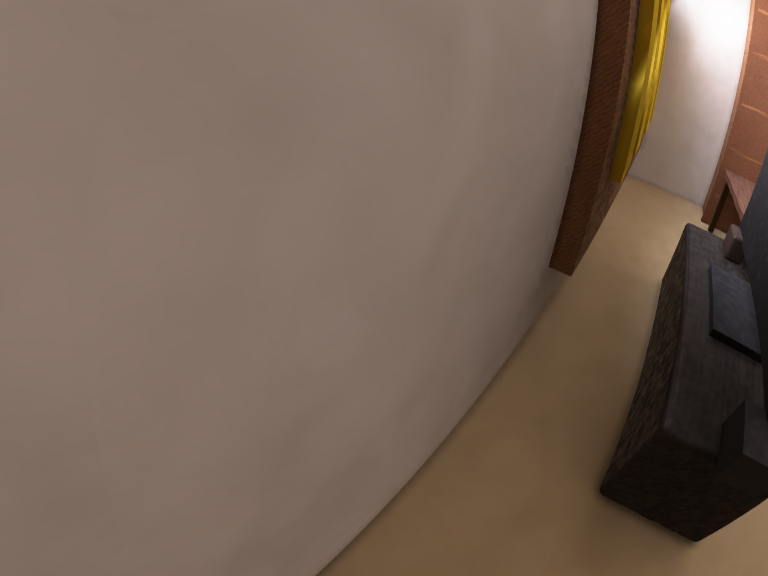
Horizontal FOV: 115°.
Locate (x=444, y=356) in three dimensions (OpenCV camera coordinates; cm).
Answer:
(15.8, 17.8, 98.0)

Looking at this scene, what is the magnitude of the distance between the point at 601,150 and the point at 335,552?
1733 mm

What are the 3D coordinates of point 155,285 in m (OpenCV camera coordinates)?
(-0.201, -0.002, 0.296)

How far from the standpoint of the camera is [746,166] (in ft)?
7.886

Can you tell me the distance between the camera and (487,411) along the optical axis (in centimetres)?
154.4

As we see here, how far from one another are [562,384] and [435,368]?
3.291ft

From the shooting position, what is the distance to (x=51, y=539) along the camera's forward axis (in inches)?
9.95

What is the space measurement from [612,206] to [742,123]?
1.702m

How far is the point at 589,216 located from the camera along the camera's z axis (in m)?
1.421

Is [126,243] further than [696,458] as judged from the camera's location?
No

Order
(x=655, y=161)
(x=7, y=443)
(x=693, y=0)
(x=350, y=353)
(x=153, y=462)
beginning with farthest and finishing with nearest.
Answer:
(x=655, y=161) > (x=693, y=0) > (x=350, y=353) > (x=153, y=462) > (x=7, y=443)

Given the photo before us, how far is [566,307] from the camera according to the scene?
2.050 m

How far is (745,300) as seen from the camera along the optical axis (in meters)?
1.249

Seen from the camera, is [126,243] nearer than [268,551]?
Yes

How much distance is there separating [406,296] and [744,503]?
1.344m

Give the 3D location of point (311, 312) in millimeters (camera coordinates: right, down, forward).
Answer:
(-93, 31, 486)

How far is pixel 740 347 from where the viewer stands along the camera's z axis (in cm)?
105.8

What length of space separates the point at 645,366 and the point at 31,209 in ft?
6.949

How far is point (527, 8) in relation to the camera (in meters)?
0.590

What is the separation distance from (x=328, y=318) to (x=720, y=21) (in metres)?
4.740

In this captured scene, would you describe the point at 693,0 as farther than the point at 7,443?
Yes

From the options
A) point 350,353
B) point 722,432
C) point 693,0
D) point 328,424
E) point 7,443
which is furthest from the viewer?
point 693,0

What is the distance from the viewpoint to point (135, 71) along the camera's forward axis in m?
0.206
